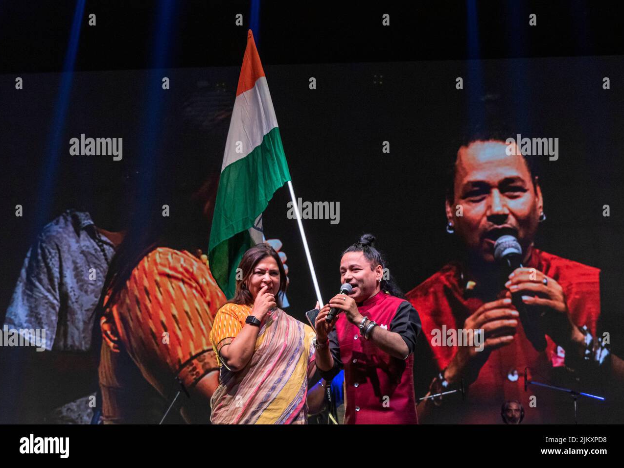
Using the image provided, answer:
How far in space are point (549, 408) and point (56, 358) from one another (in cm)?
361

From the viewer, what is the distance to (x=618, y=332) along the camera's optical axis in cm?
467

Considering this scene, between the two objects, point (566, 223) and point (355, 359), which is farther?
point (566, 223)

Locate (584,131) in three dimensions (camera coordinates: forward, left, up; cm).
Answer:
(483, -197, 74)

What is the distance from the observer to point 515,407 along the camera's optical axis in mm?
4669

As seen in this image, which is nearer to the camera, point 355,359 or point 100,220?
point 355,359

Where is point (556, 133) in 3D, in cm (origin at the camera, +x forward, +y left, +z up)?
(482, -177, 72)

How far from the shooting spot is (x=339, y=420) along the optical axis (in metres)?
4.02

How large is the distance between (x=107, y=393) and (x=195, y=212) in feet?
4.89

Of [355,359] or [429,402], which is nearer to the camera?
[355,359]

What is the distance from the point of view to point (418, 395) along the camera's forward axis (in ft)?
15.6

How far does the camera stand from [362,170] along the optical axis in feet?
16.2

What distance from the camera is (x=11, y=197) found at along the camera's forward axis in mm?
5223

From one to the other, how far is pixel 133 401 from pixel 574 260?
335 centimetres

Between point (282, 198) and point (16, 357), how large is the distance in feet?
7.69

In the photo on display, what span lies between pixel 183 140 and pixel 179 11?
968 mm

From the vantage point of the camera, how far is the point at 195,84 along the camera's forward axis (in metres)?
5.06

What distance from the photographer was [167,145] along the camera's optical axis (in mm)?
5061

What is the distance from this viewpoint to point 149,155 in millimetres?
5073

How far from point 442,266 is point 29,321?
3.12 metres

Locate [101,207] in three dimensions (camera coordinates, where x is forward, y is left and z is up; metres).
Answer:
(5.10, 1.61, 0.20)
